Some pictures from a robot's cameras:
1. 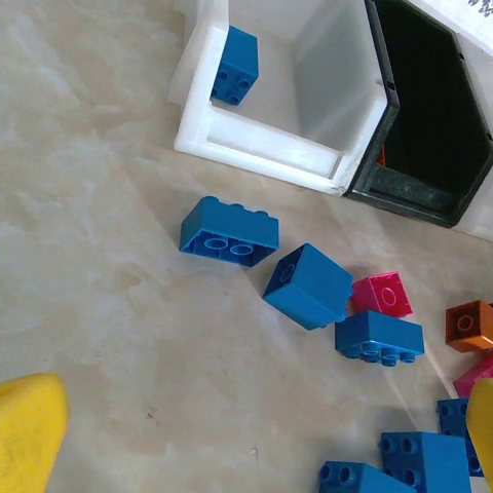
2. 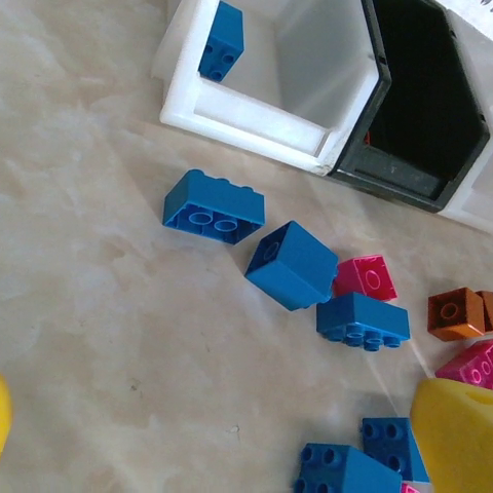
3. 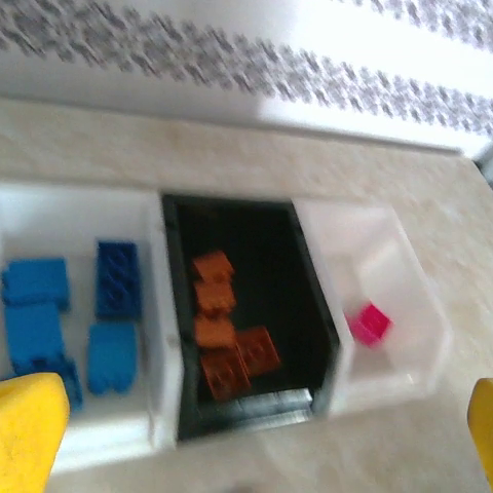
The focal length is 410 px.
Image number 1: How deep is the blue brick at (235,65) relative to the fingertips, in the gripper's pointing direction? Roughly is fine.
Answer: About 222mm.
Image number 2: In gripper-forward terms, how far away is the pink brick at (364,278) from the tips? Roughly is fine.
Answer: 160mm along the approach axis.
